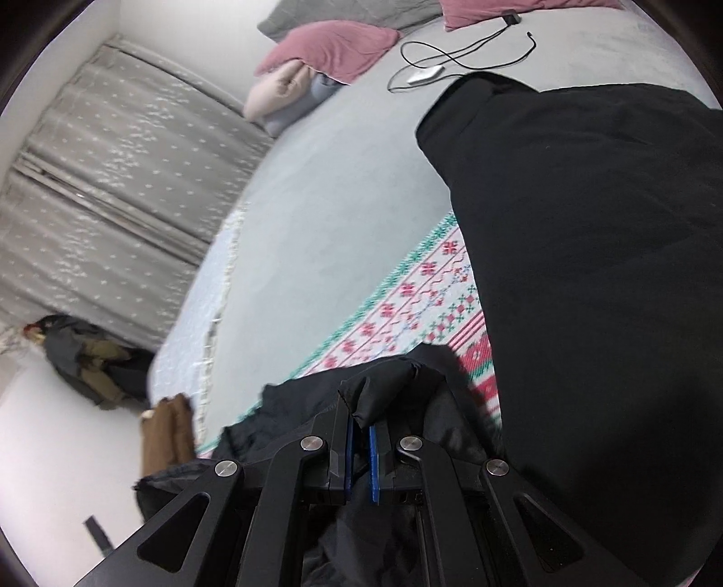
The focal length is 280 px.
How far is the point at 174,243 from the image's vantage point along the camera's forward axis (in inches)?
69.30

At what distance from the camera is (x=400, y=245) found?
29.4cm

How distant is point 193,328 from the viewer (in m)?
0.837

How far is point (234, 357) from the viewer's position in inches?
19.37

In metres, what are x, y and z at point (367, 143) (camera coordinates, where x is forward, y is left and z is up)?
(0.466, -0.008, 0.343)

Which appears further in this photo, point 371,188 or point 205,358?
point 205,358

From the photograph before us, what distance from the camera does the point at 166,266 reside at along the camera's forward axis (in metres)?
1.767

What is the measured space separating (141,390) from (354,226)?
216.2 cm

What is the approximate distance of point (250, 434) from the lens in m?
0.332

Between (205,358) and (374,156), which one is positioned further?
(205,358)

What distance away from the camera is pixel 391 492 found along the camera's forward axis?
6.5 cm

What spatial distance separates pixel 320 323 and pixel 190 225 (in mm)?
2136

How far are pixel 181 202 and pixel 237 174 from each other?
536 mm

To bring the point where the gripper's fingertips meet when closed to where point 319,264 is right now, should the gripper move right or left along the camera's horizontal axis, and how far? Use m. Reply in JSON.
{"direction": "left", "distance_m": 0.065}

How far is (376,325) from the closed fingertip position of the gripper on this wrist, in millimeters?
148

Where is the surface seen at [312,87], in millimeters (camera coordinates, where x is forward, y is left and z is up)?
(884, 224, 1008)

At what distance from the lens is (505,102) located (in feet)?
0.455

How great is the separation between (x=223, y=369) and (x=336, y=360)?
347mm

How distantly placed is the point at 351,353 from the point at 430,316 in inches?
3.68

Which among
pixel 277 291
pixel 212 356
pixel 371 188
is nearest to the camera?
pixel 371 188

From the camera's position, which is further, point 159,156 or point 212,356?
point 159,156

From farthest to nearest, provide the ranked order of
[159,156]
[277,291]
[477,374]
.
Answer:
1. [159,156]
2. [277,291]
3. [477,374]

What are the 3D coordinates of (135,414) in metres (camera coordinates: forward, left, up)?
(1.553, 1.818, -0.769)

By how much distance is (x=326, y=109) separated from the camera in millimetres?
853

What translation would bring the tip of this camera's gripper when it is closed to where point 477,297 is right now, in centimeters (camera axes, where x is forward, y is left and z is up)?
(7.8, -8.9, 5.3)

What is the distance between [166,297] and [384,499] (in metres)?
2.375

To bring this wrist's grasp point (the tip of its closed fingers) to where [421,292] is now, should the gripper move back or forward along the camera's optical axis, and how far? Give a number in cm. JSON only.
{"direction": "forward", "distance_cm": 12.0}
